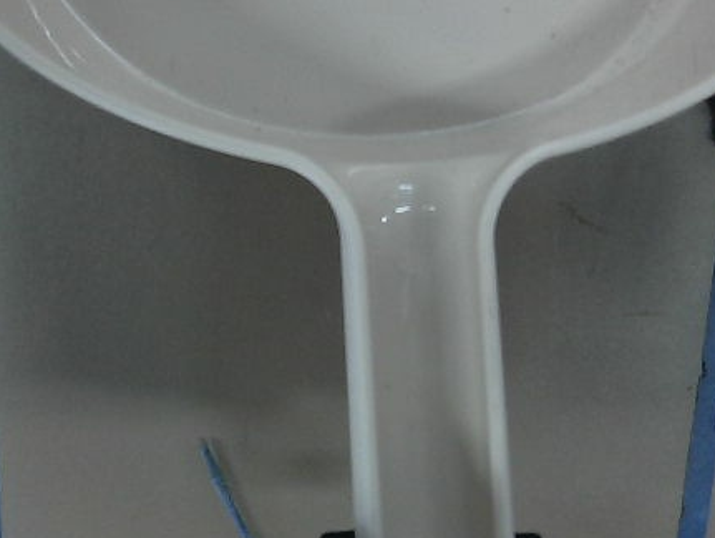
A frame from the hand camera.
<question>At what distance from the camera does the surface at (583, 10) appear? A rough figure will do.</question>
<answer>I'd say 0.20 m.</answer>
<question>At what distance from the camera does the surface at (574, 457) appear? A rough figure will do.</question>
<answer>I'd say 0.25 m.</answer>
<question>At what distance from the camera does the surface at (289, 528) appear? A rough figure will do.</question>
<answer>I'd say 0.25 m.</answer>
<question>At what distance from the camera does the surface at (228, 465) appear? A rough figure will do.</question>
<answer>I'd say 0.25 m.</answer>
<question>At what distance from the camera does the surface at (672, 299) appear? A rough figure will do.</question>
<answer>I'd say 0.24 m.</answer>
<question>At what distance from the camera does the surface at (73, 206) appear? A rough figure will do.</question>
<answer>I'd say 0.24 m.</answer>
